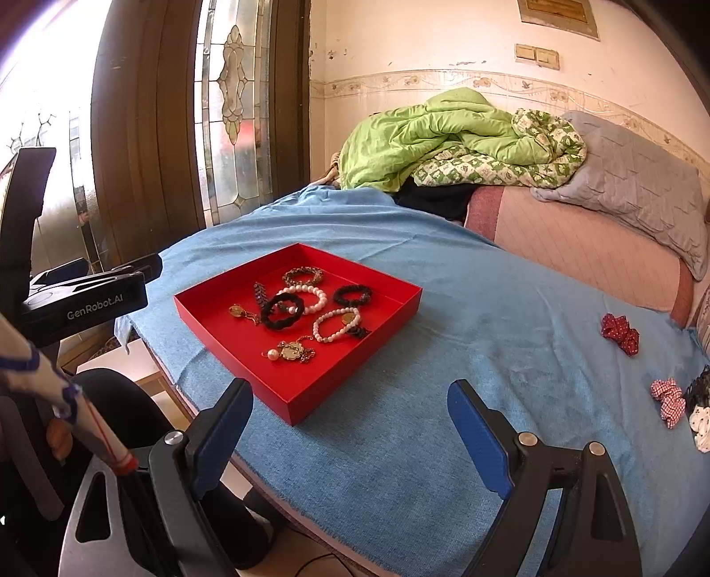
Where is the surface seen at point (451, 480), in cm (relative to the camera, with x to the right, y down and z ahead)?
(7.9, 13.5, 16.9)

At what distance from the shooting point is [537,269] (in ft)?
1.709

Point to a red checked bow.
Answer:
(668,399)

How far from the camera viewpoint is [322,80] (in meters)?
1.026

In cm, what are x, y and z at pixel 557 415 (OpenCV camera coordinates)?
(21.8, 11.5, 20.8)

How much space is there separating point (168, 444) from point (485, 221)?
2.616 ft

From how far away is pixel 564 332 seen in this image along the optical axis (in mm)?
329

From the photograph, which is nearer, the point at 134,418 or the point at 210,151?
the point at 134,418

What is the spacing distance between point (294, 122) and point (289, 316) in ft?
3.890

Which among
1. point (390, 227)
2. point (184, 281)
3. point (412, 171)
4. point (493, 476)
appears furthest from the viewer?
point (412, 171)

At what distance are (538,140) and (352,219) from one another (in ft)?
1.862

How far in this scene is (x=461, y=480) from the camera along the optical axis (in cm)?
16.8

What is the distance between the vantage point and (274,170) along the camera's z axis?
1120mm

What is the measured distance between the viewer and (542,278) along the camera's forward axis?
19.16 inches

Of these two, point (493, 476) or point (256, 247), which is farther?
point (256, 247)

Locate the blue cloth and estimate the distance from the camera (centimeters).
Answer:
[488,320], 35.5 centimeters

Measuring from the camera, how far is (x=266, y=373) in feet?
0.850

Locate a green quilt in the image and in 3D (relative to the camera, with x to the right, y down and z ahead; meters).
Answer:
(425, 132), at (0.234, -0.538, 0.697)

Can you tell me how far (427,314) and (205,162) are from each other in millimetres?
1013

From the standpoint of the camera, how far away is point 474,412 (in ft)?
0.286

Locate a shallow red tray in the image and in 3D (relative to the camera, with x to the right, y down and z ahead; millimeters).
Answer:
(381,328), at (32, 23, 280)
